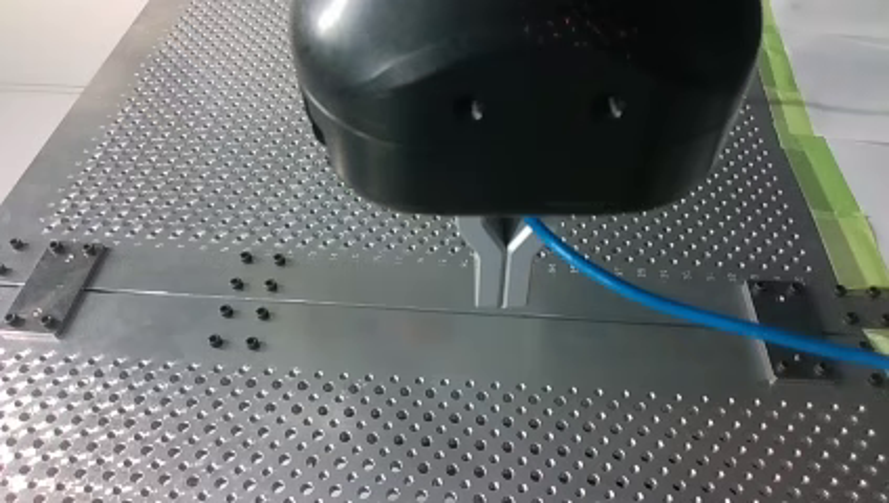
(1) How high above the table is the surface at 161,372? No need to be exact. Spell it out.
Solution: Zero centimetres.
